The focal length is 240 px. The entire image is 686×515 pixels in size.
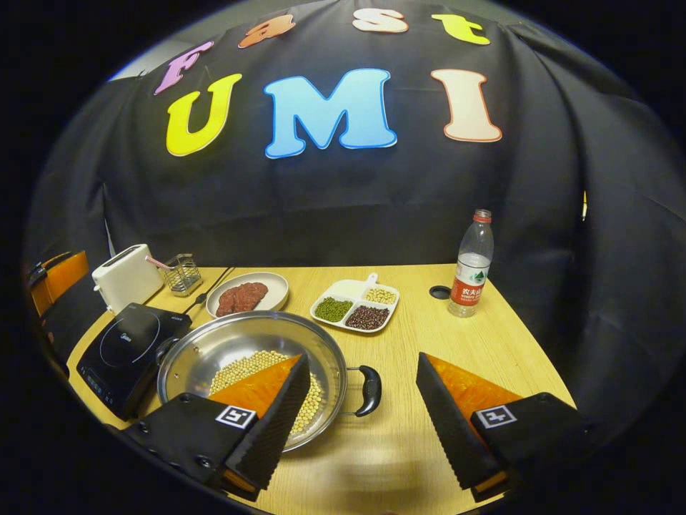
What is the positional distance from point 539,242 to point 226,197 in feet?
3.308

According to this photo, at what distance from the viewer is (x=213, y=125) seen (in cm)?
53.2

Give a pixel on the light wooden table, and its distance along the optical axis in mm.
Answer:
(421, 344), 348 mm

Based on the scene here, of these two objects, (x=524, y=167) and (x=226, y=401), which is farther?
(x=524, y=167)

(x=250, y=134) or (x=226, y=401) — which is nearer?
(x=226, y=401)

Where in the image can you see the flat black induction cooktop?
(127,347)

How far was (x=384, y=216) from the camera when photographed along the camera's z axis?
2.012ft

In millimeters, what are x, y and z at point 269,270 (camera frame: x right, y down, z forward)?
(-234, 43, 698)

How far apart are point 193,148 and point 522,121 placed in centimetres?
103.1

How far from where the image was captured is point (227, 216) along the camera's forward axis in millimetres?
669

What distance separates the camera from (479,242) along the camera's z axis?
1.114 feet

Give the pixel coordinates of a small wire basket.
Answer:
(183,274)

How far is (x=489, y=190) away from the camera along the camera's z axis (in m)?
0.528

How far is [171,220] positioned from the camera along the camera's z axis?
2.278 feet

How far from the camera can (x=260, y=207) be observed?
647 mm

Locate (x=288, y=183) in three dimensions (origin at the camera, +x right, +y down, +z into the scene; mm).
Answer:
(-158, -236, 608)

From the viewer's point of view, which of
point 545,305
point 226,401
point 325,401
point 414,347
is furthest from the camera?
point 545,305

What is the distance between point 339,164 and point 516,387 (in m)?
0.668

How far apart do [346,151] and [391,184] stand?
15.6 centimetres

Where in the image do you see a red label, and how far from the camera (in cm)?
(471, 266), 35.2 cm

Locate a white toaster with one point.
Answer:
(125, 275)

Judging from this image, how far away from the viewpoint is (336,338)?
389 mm
